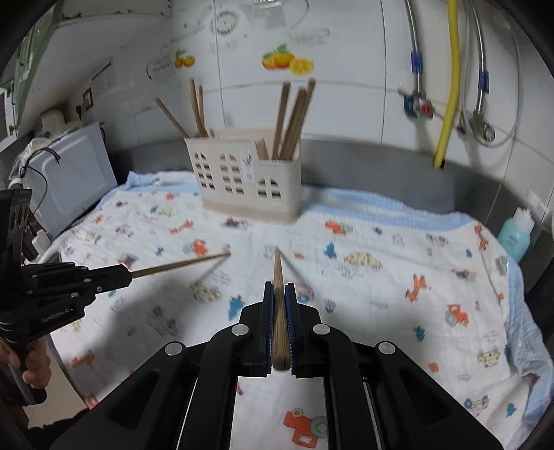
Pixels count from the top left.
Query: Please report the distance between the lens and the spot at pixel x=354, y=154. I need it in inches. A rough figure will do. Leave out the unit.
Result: 14
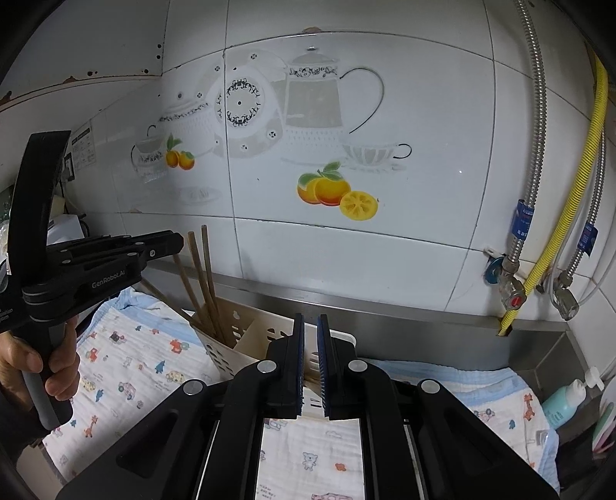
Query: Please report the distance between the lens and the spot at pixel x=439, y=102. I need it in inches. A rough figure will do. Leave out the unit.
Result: 7
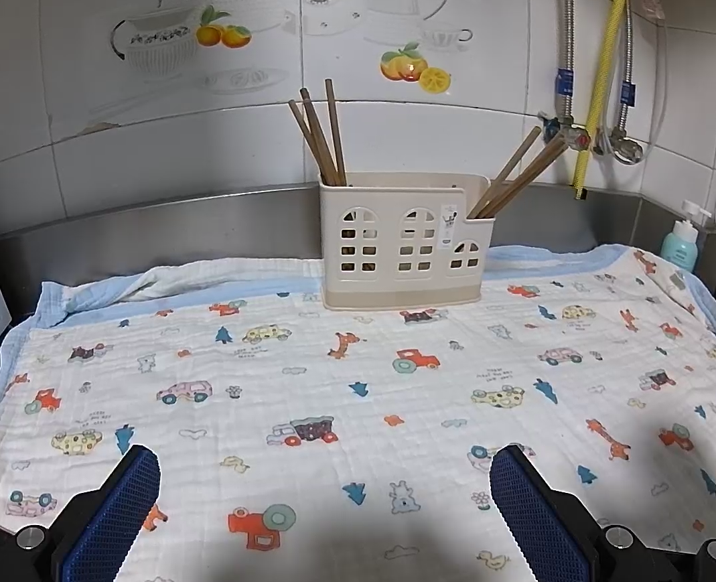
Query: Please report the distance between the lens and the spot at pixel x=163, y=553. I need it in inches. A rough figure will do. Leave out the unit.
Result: 8
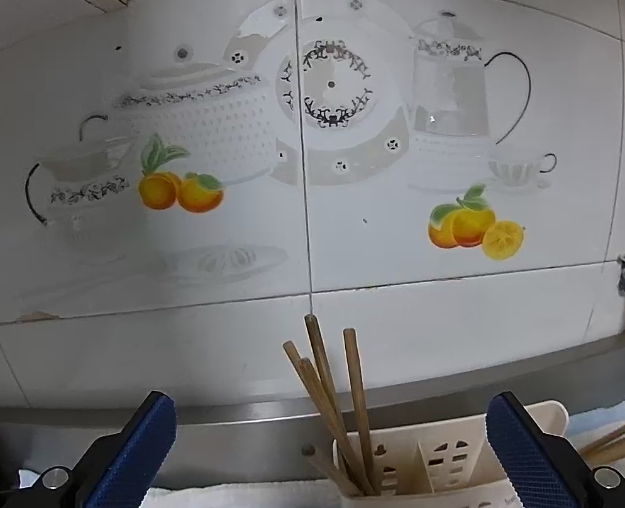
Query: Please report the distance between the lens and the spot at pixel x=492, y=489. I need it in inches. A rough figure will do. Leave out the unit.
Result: 8
